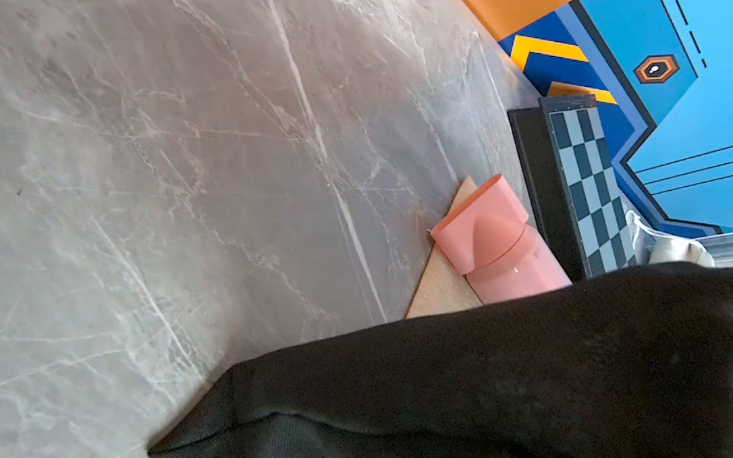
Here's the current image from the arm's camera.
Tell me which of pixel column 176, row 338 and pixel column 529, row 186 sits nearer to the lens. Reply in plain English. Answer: From the camera's viewpoint, the closer of pixel column 176, row 338 and pixel column 529, row 186 is pixel column 176, row 338.
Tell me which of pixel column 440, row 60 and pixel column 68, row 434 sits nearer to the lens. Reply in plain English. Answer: From the camera's viewpoint, the closer of pixel column 440, row 60 and pixel column 68, row 434 is pixel column 68, row 434.
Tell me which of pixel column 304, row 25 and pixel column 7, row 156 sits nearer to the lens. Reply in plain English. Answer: From the camera's viewpoint, the closer of pixel column 304, row 25 and pixel column 7, row 156 is pixel column 7, row 156.
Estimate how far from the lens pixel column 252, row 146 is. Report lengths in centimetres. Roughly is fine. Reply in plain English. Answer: From the lens, pixel column 252, row 146 is about 26 cm away.
